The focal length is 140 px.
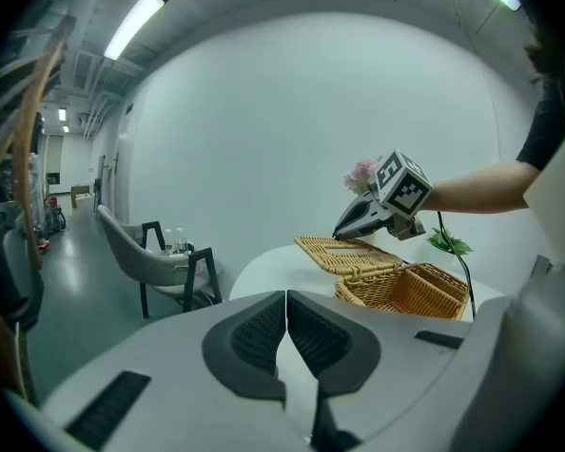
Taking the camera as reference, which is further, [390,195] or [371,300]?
[371,300]

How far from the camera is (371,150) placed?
1.747 ft

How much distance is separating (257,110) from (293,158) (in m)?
0.37

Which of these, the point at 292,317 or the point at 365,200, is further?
the point at 365,200

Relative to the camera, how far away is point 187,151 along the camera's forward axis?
0.88 m

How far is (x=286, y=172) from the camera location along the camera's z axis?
26.42 inches

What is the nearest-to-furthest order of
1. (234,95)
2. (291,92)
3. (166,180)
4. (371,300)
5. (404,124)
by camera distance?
(371,300)
(404,124)
(291,92)
(234,95)
(166,180)

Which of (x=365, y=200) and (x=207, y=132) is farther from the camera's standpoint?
(x=207, y=132)

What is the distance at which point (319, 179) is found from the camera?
0.63 metres

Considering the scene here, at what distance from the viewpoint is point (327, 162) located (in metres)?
0.60

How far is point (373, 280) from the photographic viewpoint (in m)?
0.20

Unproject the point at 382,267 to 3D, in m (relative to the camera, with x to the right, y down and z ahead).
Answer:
(0.167, 0.070, 0.207)

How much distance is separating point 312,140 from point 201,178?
2.389 feet

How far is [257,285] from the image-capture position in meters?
0.27

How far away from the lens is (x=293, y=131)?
2.059ft

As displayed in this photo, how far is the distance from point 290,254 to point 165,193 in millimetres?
1238

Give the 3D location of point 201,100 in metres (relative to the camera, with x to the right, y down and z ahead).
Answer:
(-0.615, -0.932, 0.783)

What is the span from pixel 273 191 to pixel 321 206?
9.85 inches

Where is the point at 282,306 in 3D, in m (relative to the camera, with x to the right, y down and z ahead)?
(-0.001, 0.058, 0.097)

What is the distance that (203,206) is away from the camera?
88.5 centimetres

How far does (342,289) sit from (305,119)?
745 mm

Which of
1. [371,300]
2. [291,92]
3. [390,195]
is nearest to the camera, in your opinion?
[390,195]

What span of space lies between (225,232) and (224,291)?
1.490 feet
